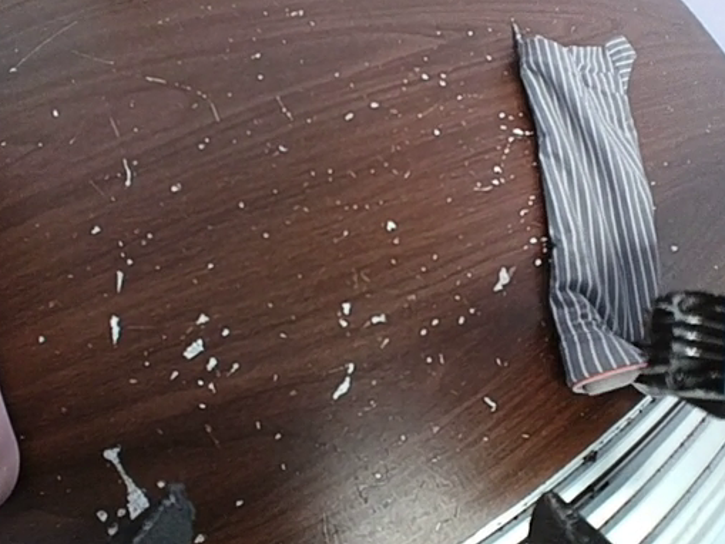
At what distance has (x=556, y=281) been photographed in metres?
0.254

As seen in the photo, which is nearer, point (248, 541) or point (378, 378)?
point (248, 541)

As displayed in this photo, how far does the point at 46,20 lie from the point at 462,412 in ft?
1.129

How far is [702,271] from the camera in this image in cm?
30.1

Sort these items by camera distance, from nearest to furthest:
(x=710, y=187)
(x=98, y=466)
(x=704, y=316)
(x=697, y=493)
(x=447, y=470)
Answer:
(x=704, y=316), (x=98, y=466), (x=447, y=470), (x=697, y=493), (x=710, y=187)

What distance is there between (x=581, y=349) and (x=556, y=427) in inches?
1.70

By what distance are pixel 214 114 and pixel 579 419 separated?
10.11 inches

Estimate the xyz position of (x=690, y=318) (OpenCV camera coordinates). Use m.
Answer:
(0.105, 0.015, 0.128)

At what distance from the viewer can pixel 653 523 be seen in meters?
0.221

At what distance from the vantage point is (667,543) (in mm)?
217

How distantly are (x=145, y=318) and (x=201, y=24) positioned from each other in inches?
7.37

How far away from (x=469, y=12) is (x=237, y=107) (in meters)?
0.206

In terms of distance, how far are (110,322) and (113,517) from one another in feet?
0.281

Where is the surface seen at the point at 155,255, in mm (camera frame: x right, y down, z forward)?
(-96, -8, 208)

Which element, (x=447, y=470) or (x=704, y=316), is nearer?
(x=704, y=316)

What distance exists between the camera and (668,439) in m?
0.245

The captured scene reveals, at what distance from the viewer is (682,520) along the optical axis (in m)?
0.226

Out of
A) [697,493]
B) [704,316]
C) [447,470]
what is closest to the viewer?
[704,316]

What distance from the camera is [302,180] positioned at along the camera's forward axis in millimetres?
240

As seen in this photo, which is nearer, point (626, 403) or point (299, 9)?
point (626, 403)

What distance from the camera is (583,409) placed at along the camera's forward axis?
9.28 inches

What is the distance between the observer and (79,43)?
0.236 metres

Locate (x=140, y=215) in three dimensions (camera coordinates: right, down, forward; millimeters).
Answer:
(-106, -27, 212)
